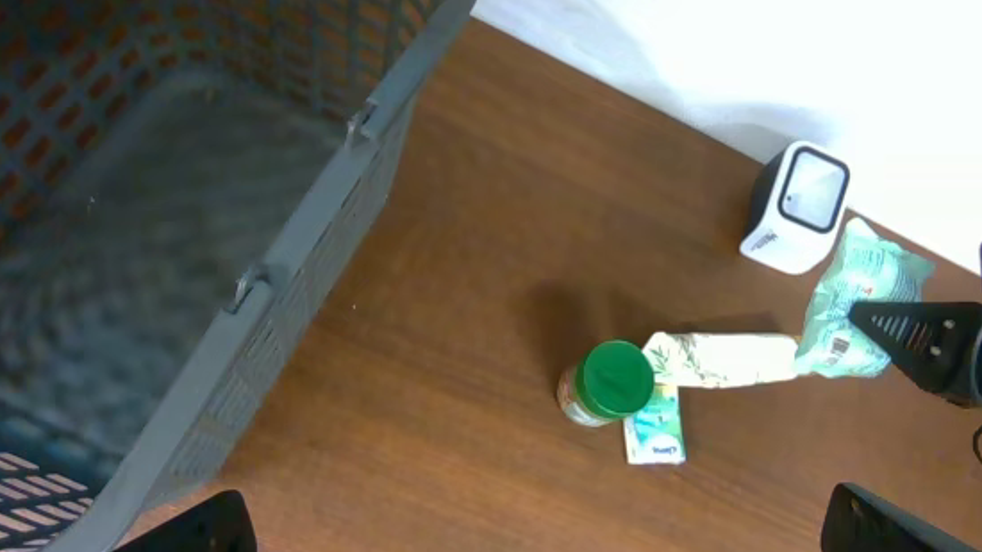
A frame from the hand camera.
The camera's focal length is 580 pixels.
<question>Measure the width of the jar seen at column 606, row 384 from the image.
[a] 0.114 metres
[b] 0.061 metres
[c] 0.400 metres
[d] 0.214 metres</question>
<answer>b</answer>
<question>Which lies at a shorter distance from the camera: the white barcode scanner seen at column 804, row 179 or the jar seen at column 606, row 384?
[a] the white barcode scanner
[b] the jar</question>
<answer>b</answer>
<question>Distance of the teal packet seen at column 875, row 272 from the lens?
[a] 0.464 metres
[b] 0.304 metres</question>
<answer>a</answer>
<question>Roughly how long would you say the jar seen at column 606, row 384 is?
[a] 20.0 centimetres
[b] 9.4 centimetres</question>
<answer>b</answer>
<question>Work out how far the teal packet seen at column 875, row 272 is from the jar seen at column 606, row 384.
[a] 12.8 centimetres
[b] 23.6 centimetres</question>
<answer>b</answer>
